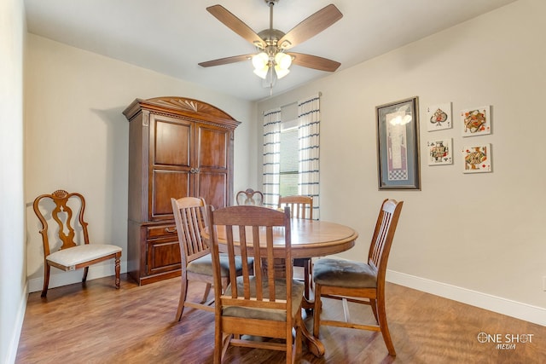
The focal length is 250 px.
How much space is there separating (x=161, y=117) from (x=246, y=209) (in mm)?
2232

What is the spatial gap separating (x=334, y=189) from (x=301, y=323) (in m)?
2.05

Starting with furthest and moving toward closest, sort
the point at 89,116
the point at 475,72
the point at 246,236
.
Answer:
the point at 89,116 > the point at 475,72 > the point at 246,236

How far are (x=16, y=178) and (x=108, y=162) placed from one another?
122 cm

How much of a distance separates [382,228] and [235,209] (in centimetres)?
115

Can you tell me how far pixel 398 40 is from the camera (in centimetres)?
267

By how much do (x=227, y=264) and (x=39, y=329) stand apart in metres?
1.45

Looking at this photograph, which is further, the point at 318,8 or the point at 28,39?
the point at 28,39

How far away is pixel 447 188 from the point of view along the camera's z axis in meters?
2.49

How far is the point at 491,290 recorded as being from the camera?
7.27ft

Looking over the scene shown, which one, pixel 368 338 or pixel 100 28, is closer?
pixel 368 338

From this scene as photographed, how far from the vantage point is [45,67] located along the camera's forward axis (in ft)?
8.77

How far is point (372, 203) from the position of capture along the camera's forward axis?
3.04 metres

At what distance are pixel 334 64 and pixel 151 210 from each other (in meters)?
2.39

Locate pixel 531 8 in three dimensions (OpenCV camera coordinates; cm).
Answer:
(210, -141, 205)

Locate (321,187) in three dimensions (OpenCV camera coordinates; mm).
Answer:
(682, 72, 3572)

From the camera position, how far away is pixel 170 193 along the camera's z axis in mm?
2971

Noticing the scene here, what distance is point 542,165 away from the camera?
2000 millimetres

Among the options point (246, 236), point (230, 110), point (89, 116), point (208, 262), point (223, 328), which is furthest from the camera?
point (230, 110)

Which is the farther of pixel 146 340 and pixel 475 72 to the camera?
pixel 475 72

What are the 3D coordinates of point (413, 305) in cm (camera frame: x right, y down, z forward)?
(127, 112, 229)

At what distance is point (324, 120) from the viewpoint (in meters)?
3.56

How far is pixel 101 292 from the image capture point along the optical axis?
254 centimetres
